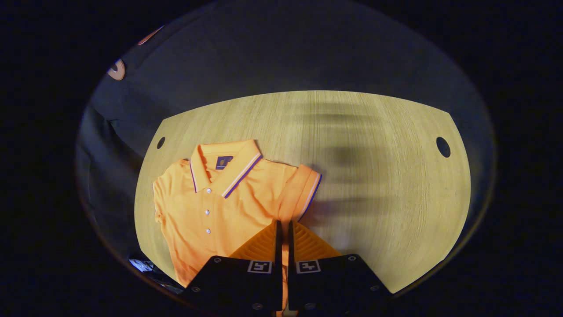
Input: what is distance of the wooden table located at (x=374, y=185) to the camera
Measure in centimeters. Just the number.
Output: 17.8
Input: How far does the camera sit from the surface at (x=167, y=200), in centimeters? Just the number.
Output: 25.5
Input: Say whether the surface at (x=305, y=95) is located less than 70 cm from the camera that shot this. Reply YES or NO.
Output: YES.
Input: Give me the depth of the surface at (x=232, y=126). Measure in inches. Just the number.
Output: 11.7
